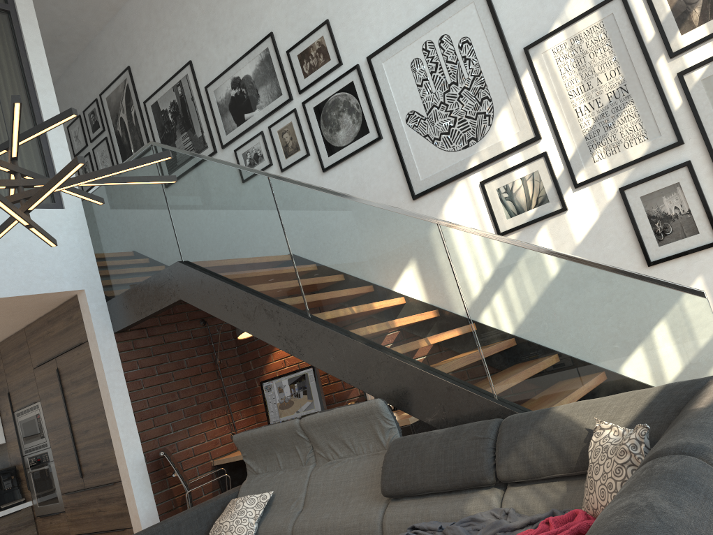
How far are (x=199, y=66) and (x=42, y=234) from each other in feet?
13.7

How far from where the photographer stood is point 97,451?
200 inches

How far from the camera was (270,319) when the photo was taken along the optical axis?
13.0 feet

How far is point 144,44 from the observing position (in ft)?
21.5

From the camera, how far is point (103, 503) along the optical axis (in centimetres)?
508

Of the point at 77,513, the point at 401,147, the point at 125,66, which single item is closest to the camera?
the point at 401,147

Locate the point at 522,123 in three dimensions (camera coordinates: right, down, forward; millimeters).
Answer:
(1095, -945, 4079)

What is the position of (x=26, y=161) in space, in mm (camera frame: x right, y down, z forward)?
(-2697, -864, 5054)

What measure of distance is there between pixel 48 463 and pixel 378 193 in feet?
13.8

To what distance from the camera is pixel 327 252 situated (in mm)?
3688

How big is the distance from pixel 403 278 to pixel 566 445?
1.25 meters

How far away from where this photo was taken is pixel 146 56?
257 inches

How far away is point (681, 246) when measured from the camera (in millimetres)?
3557

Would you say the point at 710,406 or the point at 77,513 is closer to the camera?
the point at 710,406

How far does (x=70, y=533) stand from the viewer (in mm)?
5459

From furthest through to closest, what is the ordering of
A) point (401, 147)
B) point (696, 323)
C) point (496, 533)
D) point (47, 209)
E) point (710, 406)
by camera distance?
point (47, 209), point (401, 147), point (696, 323), point (496, 533), point (710, 406)

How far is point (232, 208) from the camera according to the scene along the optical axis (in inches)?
164

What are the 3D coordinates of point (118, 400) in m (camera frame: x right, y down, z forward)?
(-1.90, 1.06, 4.94)

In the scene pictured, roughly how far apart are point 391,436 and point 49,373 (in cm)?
363

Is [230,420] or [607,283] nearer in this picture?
[607,283]

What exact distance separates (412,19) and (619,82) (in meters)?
1.61

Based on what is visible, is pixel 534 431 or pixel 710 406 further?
pixel 534 431

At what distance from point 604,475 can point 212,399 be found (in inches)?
162
